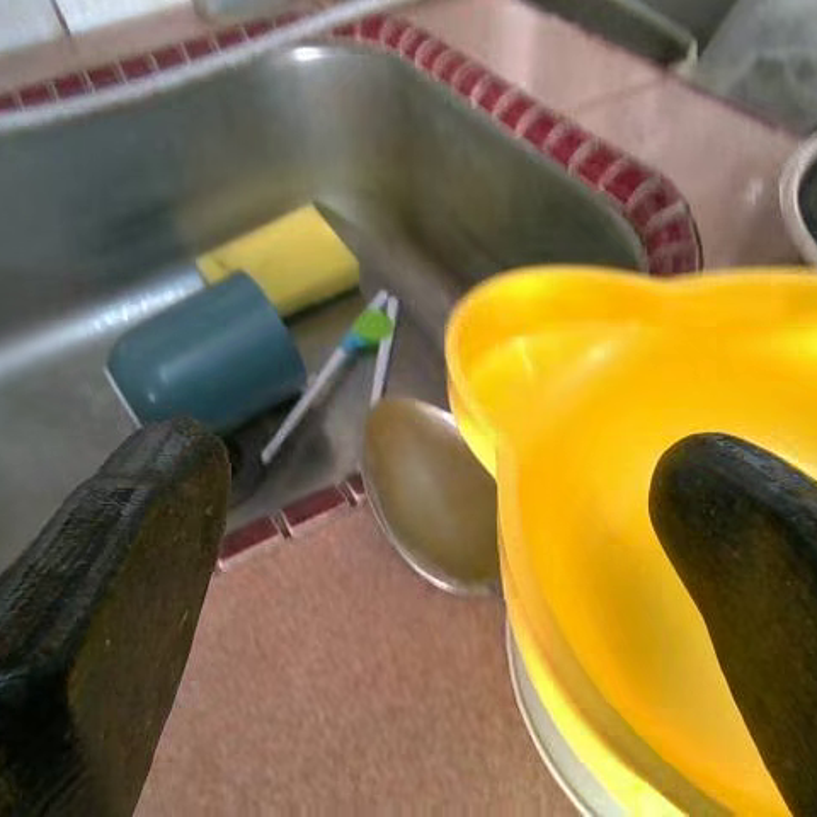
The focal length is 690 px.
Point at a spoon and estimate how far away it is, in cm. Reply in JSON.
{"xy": [422, 496], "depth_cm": 16.7}
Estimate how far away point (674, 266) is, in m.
0.240
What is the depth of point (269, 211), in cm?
47.2
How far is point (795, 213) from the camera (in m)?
0.204
